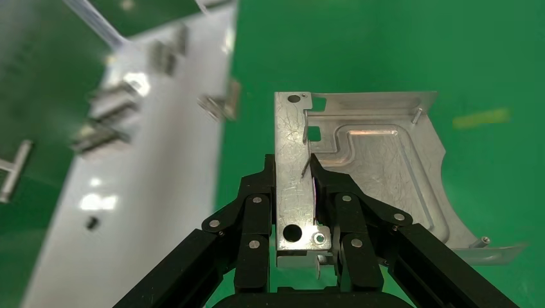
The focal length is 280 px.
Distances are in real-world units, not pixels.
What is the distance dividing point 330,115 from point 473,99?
19.5 centimetres

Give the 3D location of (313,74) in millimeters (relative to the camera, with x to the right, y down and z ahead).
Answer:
(57, -117, 394)

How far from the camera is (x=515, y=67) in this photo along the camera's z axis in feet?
1.026

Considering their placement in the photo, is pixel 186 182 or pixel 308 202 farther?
pixel 186 182

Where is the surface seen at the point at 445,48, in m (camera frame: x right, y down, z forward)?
(0.217, -0.138, 0.350)

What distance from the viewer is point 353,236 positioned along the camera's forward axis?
0.099 meters

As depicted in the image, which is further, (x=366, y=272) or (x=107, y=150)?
(x=107, y=150)

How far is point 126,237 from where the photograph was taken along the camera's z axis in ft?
1.672

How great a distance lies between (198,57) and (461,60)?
1.781 feet

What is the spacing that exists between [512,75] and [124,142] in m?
0.677

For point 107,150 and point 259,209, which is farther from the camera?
point 107,150

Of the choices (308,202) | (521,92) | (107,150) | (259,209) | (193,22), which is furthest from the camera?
(193,22)

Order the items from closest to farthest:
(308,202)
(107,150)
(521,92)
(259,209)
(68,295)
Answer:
(259,209), (308,202), (521,92), (68,295), (107,150)

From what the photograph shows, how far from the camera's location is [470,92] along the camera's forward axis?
31.6 centimetres

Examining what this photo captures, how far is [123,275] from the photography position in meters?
0.478

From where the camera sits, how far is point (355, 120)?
234 millimetres

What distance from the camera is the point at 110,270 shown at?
49.1cm

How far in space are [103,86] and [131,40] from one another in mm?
170

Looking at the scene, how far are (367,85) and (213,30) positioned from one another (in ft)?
1.626

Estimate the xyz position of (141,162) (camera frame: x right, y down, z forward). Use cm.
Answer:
(-27.3, 1.0, 57.8)

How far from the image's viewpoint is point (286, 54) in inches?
16.76

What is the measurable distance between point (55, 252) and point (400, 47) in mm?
702

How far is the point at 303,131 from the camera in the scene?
0.170m
